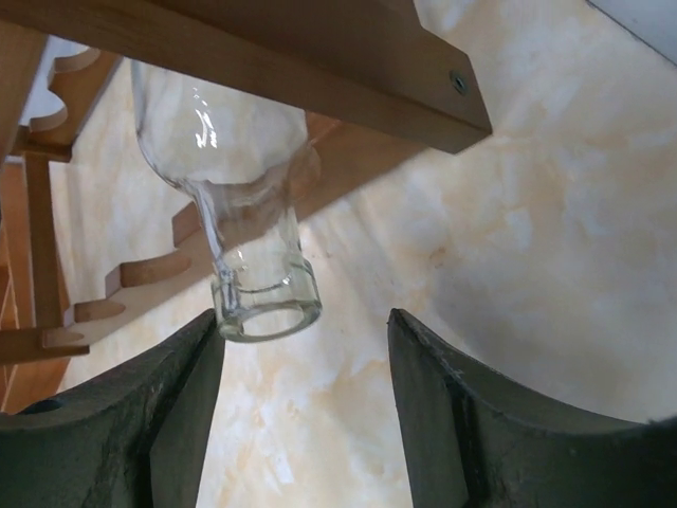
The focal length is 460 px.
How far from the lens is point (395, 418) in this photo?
167 mm

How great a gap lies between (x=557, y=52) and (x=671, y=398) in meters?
0.09

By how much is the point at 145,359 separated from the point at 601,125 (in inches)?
5.01

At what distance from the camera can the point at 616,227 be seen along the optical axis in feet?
0.39

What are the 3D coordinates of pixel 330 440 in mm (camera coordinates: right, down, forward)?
(-3, 78, 191)

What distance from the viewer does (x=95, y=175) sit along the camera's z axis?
41.5cm

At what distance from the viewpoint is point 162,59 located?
3.24 inches

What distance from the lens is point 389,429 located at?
169mm

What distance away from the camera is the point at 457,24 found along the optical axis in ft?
0.50

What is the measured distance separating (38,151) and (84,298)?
15.7 centimetres

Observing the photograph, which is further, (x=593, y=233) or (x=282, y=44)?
(x=593, y=233)

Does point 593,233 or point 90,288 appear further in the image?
point 90,288

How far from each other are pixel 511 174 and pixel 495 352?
54mm

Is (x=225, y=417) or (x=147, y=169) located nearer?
(x=225, y=417)

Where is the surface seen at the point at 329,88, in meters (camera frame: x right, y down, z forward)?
(-0.002, -0.037, 0.103)

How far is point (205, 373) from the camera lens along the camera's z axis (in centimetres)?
12.0

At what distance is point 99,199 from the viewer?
0.41 m

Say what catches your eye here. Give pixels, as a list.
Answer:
- clear glass bottle [235, 138]
